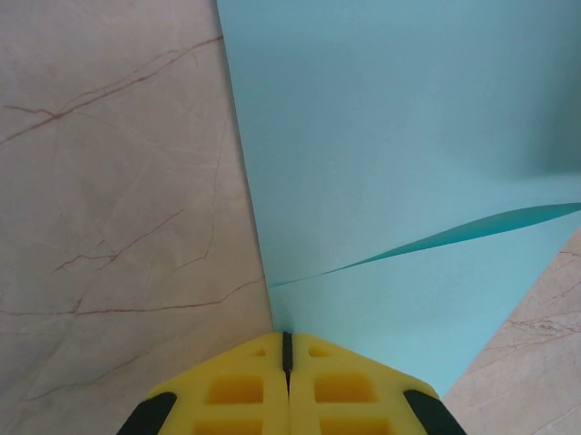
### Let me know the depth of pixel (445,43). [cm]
8.9

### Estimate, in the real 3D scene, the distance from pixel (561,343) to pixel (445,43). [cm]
12.7

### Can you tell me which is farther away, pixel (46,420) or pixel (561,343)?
pixel (561,343)

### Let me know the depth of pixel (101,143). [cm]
6.9

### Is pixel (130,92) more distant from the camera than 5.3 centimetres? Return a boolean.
true

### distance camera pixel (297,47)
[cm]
7.7

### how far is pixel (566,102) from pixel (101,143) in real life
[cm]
13.2

